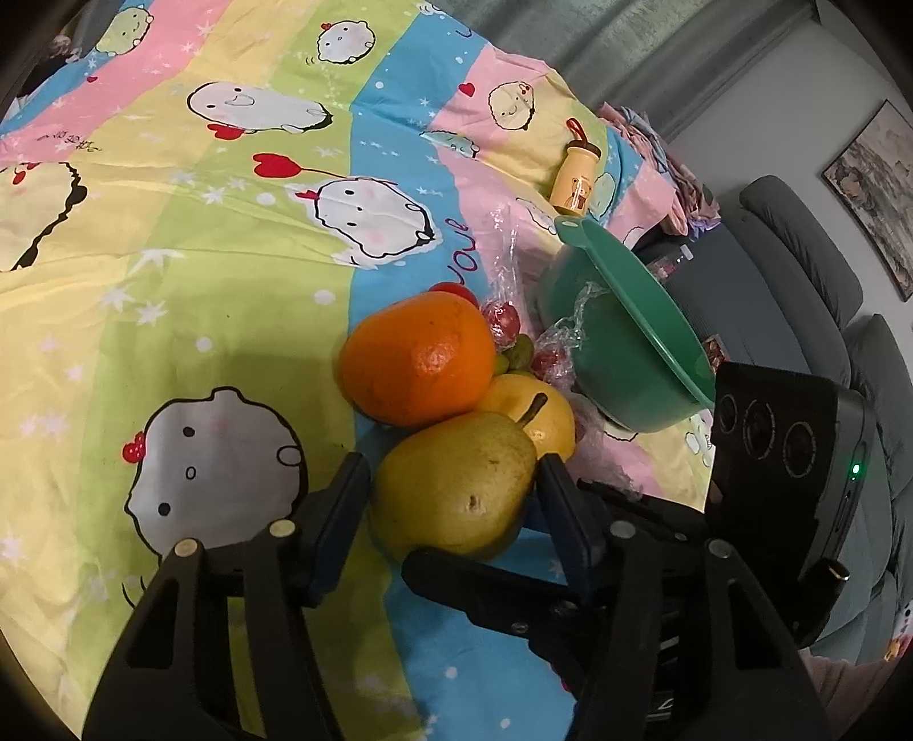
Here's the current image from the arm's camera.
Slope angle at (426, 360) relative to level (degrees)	34
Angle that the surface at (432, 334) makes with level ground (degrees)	21
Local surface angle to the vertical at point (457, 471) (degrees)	54
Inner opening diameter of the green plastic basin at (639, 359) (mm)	199
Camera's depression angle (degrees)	42
